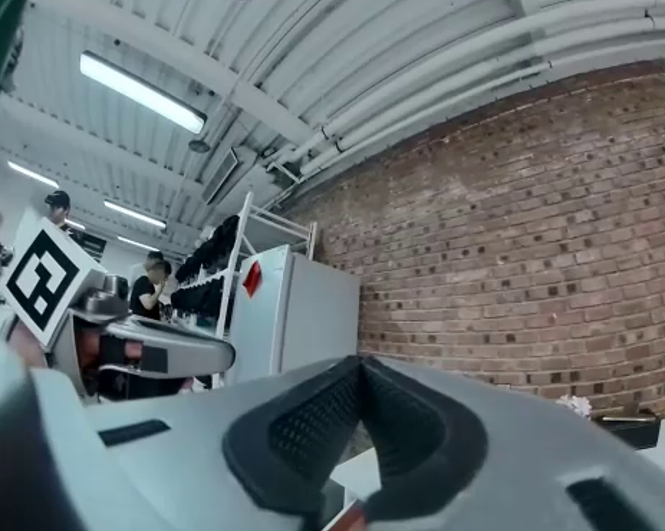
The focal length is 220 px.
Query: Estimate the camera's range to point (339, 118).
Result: 129.3 cm
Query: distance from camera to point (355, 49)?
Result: 108.6 cm
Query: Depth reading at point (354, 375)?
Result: 9.9 cm
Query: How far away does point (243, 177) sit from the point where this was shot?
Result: 220.0 cm
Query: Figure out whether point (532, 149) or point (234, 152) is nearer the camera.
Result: point (532, 149)
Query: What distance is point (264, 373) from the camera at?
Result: 83.5 cm
